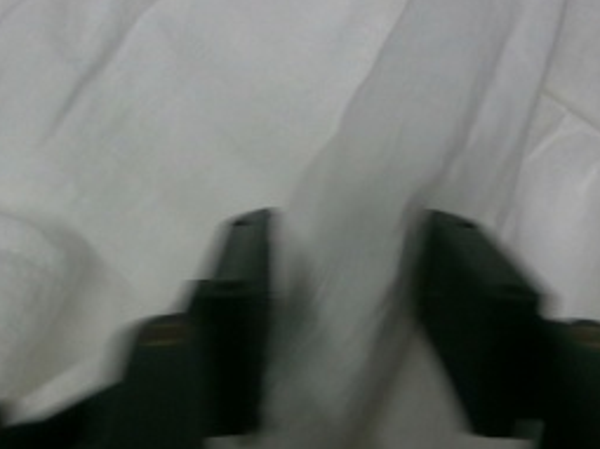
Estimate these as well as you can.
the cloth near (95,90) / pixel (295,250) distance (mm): 75
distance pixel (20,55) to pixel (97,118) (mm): 34
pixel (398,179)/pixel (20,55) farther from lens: pixel (20,55)
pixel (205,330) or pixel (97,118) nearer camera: pixel (205,330)
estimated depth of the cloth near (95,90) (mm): 142
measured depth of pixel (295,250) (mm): 116
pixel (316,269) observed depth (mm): 112
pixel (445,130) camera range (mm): 134
